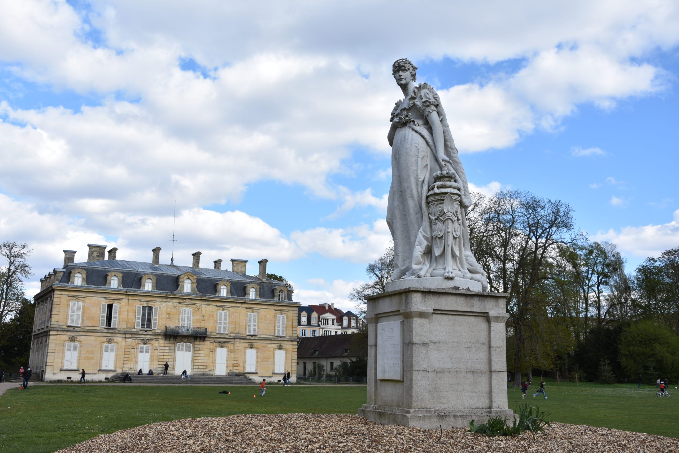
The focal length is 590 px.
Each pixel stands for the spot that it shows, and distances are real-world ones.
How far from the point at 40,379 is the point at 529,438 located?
5331cm

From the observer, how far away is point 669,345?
46.7 metres

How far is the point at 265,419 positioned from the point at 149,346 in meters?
49.1

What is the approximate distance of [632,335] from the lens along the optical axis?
4788 centimetres

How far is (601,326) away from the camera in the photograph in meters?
52.6

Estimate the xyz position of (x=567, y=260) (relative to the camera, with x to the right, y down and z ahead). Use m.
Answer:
(18.65, 2.77, 48.12)

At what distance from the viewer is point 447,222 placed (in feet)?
28.8

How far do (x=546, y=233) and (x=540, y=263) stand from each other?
2136mm

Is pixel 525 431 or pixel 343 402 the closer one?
pixel 525 431

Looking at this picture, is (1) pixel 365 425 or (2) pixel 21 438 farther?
(2) pixel 21 438

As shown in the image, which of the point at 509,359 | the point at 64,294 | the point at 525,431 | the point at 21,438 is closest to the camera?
the point at 525,431

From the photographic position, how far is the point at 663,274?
5709 centimetres

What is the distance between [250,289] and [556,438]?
54.0 metres

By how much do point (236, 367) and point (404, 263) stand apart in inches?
2041

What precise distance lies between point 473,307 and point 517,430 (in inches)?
68.8

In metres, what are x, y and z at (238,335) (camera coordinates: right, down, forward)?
(-9.98, 10.79, 58.50)

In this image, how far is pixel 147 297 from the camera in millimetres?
55312

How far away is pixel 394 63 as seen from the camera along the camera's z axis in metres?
10.0

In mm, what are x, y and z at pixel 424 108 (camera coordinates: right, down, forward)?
(1381, -1908, 9578)

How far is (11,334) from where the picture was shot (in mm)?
57281

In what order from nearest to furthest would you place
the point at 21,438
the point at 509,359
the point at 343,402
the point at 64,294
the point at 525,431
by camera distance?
the point at 525,431 → the point at 21,438 → the point at 343,402 → the point at 509,359 → the point at 64,294

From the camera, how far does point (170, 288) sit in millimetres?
57125

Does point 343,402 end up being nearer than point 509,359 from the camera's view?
Yes
